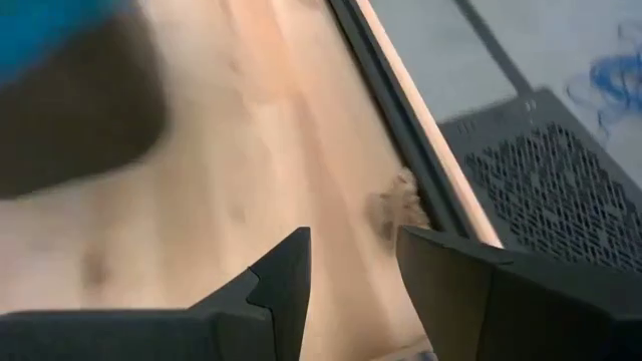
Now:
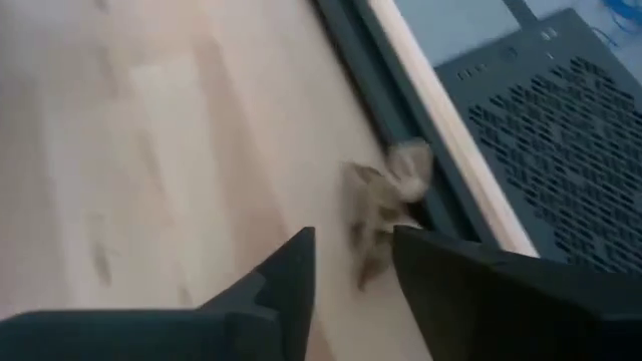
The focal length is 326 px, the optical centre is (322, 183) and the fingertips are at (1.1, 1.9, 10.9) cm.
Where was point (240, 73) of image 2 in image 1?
[317, 114]
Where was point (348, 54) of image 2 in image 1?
[385, 108]
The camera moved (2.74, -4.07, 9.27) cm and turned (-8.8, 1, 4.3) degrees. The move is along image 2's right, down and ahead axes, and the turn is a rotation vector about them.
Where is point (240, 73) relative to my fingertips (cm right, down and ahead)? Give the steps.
In image 1: (317, 114)
Lens distortion: small
Corrected for the turn = (317, 114) rotated by (8.8, -1, -4.3) degrees = (304, 60)
Parallax in x = 304 - 240 = 64 px
Pixels from centre = 304 - 322 = -18 px
Depth = (focal length × move right - pixels from centre × move ahead) / parallax = (326 × 2.74 - (-18) × 9.27) / 64 = (893.24 - (-166.86)) / 64 = 1060.1 / 64 = 16.6 cm
Right of the camera = (x - centre x) × depth / focal length = (240 - 322) × 16.6 / 326 = -4.2 cm
Down from the camera = (y - centre y) × depth / focal length = (73 - 183) × 16.6 / 326 = -5.6 cm
From the fingertips = (right, down, depth) - fingertips = (-4.2, -5.6, 16.6) - (1.1, 1.9, 10.9) = (-5.3, -7.5, 5.7) cm
Is that point where the fingertips would close? no
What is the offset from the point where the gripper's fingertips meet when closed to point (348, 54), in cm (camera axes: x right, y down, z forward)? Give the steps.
In image 1: (385, 108)
Lens distortion: small
Corrected for the turn = (385, 108) rotated by (8.8, -1, -4.3) degrees = (374, 49)
Parallax in x = 374 - 348 = 26 px
Pixels from centre = 374 - 322 = 52 px
Depth = (focal length × move right - pixels from centre × move ahead) / parallax = (326 × 2.74 - 52 × 9.27) / 26 = (893.24 - 482.04) / 26 = 411.2 / 26 = 15.8 cm
Right of the camera = (x - centre x) × depth / focal length = (348 - 322) × 15.8 / 326 = 1.3 cm
Down from the camera = (y - centre y) × depth / focal length = (54 - 183) × 15.8 / 326 = -6.3 cm
From the fingertips = (right, down, depth) - fingertips = (1.3, -6.3, 15.8) - (1.1, 1.9, 10.9) = (0.2, -8.2, 4.9) cm
Is that point where the fingertips would close? no
